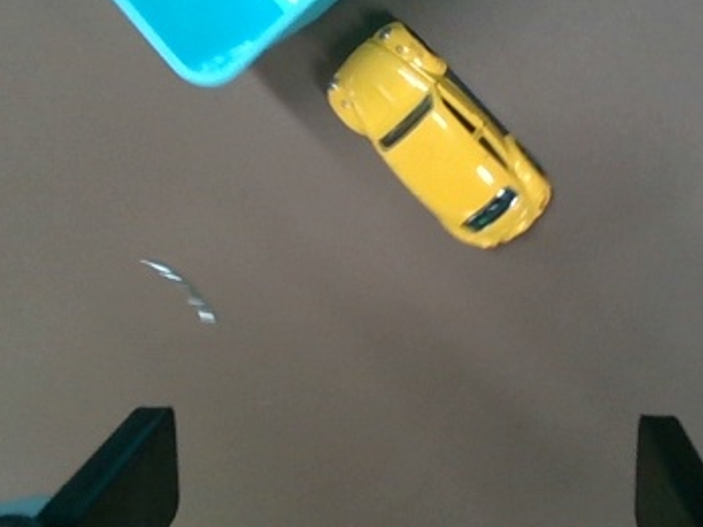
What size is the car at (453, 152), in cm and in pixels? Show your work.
True span ≈ 10.4 cm
Endpoints: (355, 50), (527, 229)
Apparent span = √((527 - 355)² + (229 - 50)²) = 248 px
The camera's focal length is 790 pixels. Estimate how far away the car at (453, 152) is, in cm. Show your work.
Depth = focal length × true span / apparent span = 790 × 10.4 / 248 = 33.1 cm
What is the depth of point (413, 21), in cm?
34.1
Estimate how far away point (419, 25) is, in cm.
34.1
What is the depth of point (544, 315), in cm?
36.7
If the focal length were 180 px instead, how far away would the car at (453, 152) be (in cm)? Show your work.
Depth = focal length × true span / apparent span = 180 × 10.4 / 248 = 7.5 cm
